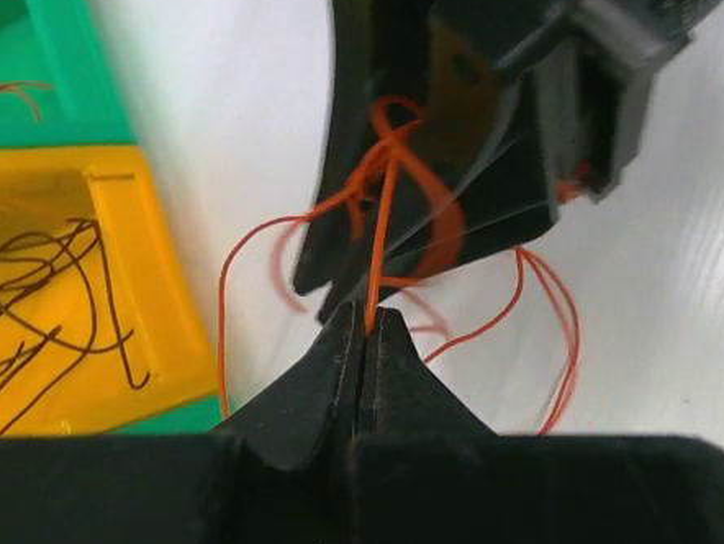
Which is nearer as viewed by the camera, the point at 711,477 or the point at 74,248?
the point at 711,477

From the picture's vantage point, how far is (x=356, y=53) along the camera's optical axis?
14.9cm

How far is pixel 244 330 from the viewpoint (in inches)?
12.23

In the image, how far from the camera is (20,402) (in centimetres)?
32.4

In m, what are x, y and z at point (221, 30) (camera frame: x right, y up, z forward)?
(-0.072, 0.125, 0.329)

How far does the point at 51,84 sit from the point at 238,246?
13.4 centimetres

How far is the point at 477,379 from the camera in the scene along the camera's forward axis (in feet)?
0.942

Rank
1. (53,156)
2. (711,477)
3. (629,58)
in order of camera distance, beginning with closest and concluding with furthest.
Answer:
(711,477) < (629,58) < (53,156)

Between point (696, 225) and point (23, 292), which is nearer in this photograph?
point (696, 225)

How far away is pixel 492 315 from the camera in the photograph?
28.8cm

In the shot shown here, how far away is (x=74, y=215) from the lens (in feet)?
1.020

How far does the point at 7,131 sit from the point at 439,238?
19.2cm

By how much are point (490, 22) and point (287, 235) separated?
0.691ft

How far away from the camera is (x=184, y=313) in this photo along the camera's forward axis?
28.1cm

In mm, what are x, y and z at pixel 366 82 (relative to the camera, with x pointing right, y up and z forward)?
(1, 45, 152)

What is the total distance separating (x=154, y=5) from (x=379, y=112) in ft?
0.780

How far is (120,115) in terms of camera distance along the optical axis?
0.298m

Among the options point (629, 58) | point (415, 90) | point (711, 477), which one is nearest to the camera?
point (711, 477)

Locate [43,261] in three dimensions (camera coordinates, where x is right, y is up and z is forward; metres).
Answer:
(-0.154, 0.005, 0.317)

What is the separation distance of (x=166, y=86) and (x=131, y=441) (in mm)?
327

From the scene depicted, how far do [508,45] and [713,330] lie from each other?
0.706 ft

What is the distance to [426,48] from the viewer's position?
15.0cm
